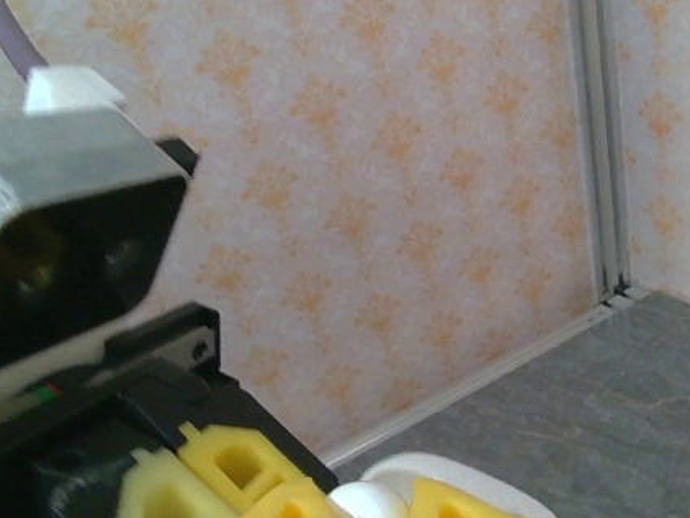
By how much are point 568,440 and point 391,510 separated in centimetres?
58.6

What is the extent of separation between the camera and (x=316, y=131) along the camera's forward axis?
642 millimetres

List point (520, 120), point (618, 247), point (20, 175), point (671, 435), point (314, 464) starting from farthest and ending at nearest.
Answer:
point (618, 247) → point (520, 120) → point (671, 435) → point (314, 464) → point (20, 175)

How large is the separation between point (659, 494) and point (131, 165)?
55.5 cm

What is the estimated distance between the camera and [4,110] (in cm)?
53.5

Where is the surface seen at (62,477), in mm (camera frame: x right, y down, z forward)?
(-56, 44, 129)

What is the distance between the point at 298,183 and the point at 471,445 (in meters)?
0.318

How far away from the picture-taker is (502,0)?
67.7cm

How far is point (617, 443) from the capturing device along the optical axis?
58.7 centimetres

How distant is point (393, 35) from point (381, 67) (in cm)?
3.3

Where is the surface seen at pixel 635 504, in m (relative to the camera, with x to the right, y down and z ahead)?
(0.248, 0.210, 0.523)

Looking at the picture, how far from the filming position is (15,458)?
132mm

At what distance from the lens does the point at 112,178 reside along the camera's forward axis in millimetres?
114

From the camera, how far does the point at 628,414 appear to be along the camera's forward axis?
61.4 centimetres

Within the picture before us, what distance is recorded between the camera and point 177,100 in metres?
0.583

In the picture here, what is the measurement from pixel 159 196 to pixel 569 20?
0.704 m

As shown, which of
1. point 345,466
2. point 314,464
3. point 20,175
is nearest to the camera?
point 20,175

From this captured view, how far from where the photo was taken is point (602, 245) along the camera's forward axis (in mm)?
825

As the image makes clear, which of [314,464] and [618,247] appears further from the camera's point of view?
[618,247]

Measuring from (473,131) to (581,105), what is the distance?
14.9 cm

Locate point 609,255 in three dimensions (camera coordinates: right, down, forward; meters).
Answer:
(0.350, -0.004, 0.827)

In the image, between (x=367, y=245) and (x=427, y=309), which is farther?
(x=427, y=309)

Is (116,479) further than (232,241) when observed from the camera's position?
No
